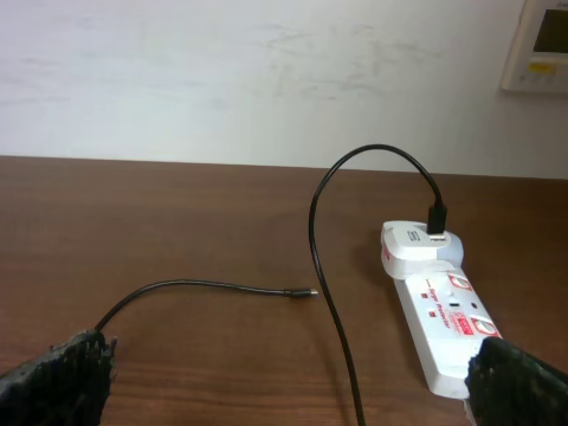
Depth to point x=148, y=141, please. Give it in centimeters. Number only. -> 60.9
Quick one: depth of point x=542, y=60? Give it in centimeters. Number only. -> 53.6
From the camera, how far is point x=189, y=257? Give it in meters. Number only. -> 0.409
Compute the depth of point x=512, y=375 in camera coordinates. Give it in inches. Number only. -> 3.1
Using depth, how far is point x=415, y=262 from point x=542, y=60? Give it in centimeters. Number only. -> 41.5
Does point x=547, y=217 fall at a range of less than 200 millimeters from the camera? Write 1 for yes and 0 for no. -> 0
